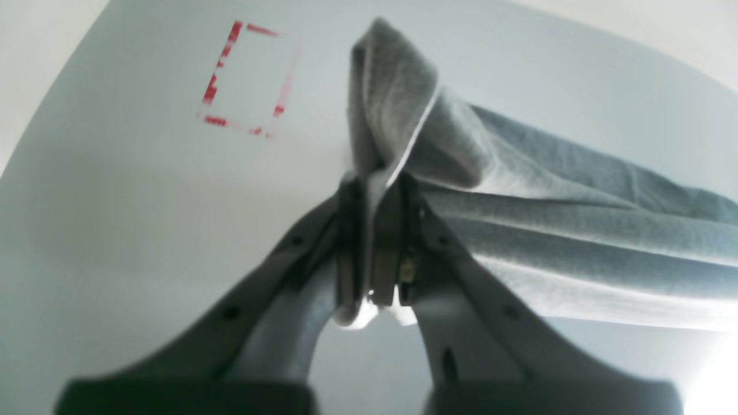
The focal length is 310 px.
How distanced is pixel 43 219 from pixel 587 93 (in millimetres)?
644

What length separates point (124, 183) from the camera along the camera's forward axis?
0.294m

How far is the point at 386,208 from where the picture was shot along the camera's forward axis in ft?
0.328

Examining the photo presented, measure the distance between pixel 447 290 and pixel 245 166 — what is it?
293mm

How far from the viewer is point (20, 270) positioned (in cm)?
25.4

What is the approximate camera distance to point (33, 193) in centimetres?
27.8

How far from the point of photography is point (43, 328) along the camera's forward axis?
9.49 inches

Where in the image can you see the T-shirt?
[548, 219]

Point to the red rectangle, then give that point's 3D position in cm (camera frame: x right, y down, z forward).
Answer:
(245, 76), at (-14.9, -15.4, 35.9)

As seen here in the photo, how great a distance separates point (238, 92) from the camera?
0.350 metres

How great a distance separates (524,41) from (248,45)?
39.1cm

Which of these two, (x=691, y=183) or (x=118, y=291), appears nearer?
(x=118, y=291)

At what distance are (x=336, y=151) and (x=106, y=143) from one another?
0.225m

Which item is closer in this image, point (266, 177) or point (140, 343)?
point (140, 343)

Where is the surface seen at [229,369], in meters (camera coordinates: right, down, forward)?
(-0.024, 0.026, 0.051)

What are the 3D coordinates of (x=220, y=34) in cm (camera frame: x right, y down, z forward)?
(-18.7, -21.3, 37.7)

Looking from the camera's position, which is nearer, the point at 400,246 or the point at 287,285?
the point at 287,285

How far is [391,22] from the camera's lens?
43.3cm

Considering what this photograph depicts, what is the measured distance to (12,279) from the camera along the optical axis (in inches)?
9.84
